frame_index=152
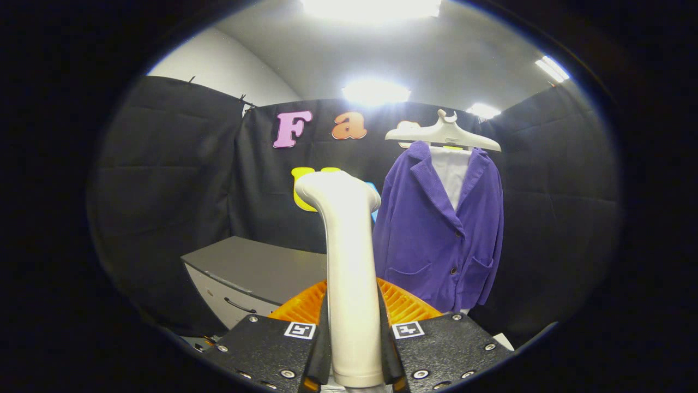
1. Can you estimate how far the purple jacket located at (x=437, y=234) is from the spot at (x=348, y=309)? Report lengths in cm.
40.2 centimetres or so.
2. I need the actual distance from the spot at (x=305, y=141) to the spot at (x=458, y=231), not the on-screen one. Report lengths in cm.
Around 101.8 centimetres.
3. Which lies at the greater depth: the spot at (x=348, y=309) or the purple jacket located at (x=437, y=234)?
The more distant is the purple jacket located at (x=437, y=234).
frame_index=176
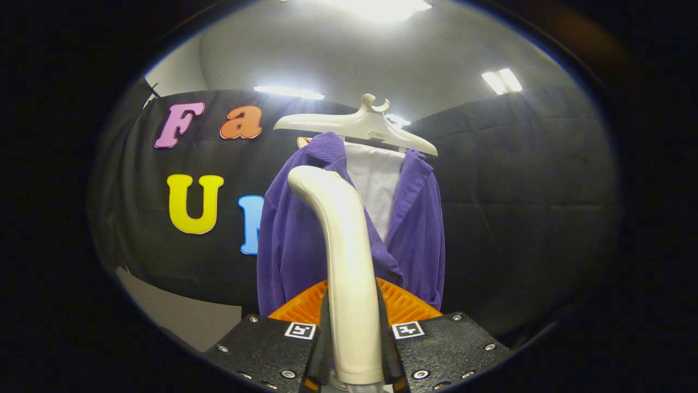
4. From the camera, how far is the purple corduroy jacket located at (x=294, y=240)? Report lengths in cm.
The camera is 24.4 centimetres from the purple corduroy jacket located at (x=294, y=240).
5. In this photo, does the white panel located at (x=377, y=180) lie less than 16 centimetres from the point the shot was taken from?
no
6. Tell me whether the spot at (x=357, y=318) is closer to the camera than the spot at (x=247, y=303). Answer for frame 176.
yes
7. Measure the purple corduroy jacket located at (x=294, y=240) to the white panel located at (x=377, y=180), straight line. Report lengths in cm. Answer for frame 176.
Roughly 18.7 centimetres in a straight line.
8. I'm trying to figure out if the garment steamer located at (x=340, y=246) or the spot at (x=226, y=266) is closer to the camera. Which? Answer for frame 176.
The garment steamer located at (x=340, y=246) is in front.
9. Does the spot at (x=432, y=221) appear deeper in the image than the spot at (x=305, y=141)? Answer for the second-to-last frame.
no
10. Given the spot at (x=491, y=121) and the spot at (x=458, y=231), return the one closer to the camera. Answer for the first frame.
The spot at (x=458, y=231) is closest.
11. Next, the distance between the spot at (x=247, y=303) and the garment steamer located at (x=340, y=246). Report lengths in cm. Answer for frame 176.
89.7 centimetres or so.
